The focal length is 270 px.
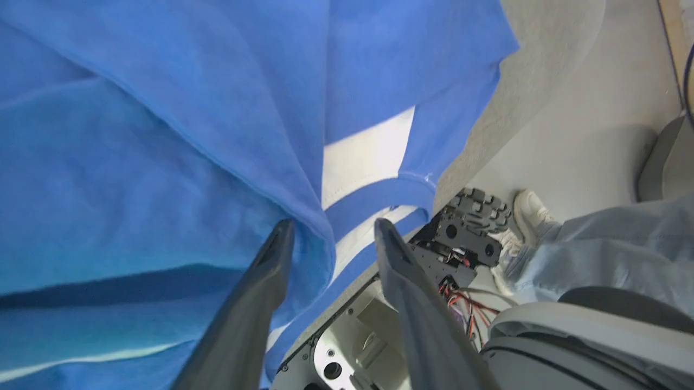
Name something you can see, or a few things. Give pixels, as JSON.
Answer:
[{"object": "shirt", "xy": [163, 136]}, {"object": "floor", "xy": [586, 109]}]

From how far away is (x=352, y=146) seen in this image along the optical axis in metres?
0.152

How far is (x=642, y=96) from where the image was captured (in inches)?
37.23
